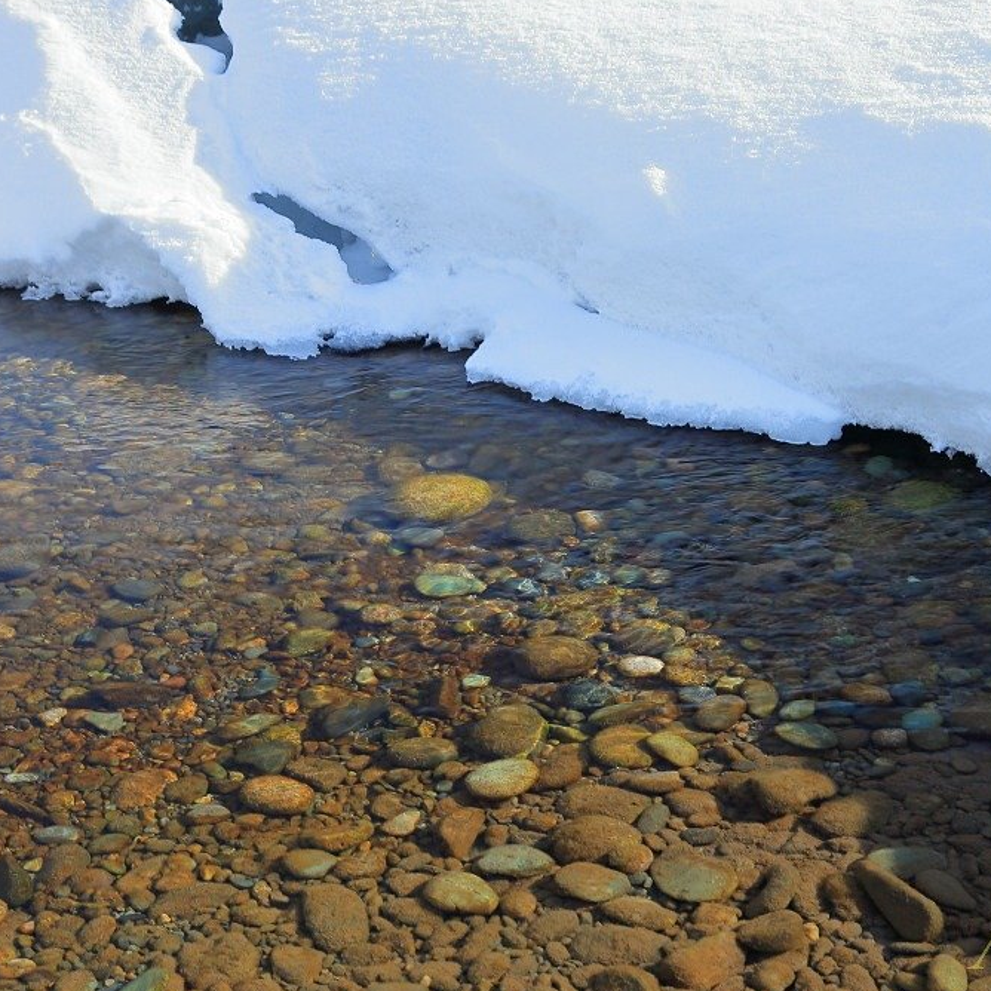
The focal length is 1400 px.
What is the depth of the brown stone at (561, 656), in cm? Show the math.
Edges: (515, 659), (598, 655)
Actual size ≈ 19.6 cm
Size in pixels = sqrt((598 - 515)^2 + (659 - 655)^2) = 83 px
Depth = focal length * actual size / size in pixels = 1400 * 19.6 / 83 = 330.6 cm
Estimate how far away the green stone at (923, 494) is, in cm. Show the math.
Edges: (887, 496), (958, 496)
Actual size ≈ 19.8 cm
Size in pixels = 958 - 887 = 71 px
Depth = focal length * actual size / size in pixels = 1400 * 19.8 / 71 = 390.4 cm
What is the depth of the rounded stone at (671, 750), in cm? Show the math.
Edges: (646, 736), (698, 762)
Actual size ≈ 12.4 cm
Size in pixels = sqrt((698 - 646)^2 + (762 - 736)^2) = 58 px
Depth = focal length * actual size / size in pixels = 1400 * 12.4 / 58 = 299.3 cm
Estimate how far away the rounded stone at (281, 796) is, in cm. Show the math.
Edges: (239, 791), (314, 803)
Actual size ≈ 15.6 cm
Size in pixels = sqrt((314 - 239)^2 + (803 - 791)^2) = 76 px
Depth = focal length * actual size / size in pixels = 1400 * 15.6 / 76 = 287.4 cm
